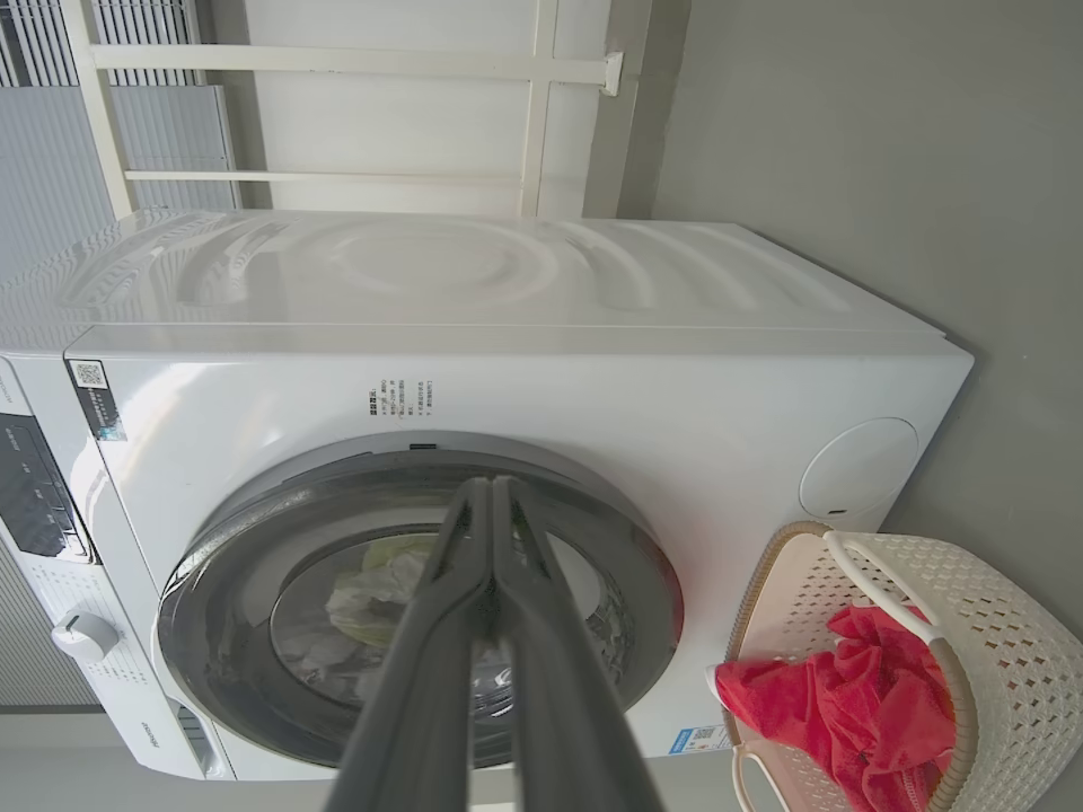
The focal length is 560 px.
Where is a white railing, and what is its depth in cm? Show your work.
Location: (537, 69)
Edges: (86, 108), (547, 108)
Size in the image = 547 − 86 = 461 px
Actual size ≈ 75.3 cm
Depth = focal length × actual size ÷ size in the image = 560 × 75.3 ÷ 461 = 91.5 cm
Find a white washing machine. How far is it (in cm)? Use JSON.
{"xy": [227, 396], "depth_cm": 37.4}
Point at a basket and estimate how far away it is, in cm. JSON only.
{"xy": [1023, 683], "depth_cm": 31.7}
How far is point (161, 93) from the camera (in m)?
0.943
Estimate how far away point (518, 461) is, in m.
0.389
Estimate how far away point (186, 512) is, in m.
0.430
